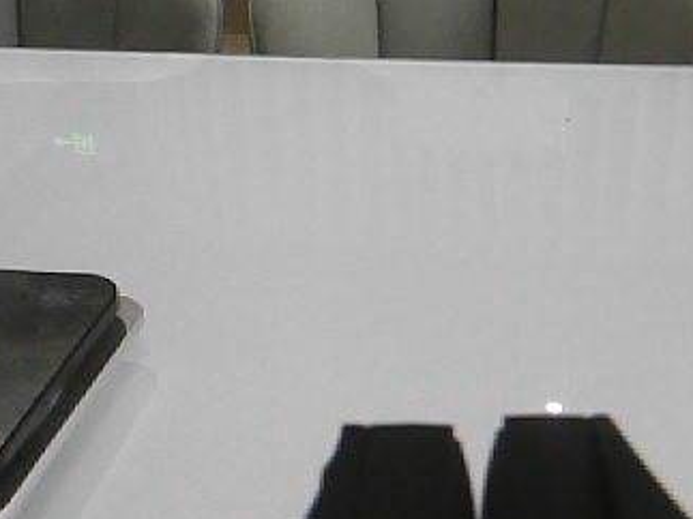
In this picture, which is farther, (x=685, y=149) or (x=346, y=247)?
(x=685, y=149)

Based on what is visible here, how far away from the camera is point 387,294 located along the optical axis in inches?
20.88

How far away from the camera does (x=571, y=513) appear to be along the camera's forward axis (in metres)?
0.098

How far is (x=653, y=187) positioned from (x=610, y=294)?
0.463ft

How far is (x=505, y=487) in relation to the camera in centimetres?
10.4

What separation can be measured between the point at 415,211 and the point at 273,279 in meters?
0.110

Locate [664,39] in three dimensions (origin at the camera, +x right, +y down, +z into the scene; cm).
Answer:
(31.4, -21.8, 101.5)

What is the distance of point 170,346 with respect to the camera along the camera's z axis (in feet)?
1.623

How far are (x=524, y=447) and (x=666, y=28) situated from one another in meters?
0.979

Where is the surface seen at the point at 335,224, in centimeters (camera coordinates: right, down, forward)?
(-0.6, -2.0, 60.5)

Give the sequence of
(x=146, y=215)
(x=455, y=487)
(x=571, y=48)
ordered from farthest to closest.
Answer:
(x=571, y=48), (x=146, y=215), (x=455, y=487)

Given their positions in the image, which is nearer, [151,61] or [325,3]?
[151,61]

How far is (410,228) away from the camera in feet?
1.955

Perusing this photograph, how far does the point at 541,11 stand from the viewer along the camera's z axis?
3.682 ft

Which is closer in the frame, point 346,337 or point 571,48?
point 346,337

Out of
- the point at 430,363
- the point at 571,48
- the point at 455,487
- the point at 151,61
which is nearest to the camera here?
the point at 455,487

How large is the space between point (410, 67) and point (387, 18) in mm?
306

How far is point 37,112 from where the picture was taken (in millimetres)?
789

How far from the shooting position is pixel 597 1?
3.566ft

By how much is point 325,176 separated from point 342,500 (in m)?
0.569

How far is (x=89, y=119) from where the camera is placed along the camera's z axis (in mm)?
776

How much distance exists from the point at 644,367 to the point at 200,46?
0.743 metres

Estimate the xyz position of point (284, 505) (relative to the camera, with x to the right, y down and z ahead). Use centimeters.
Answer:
(-2.2, 8.9, 39.6)
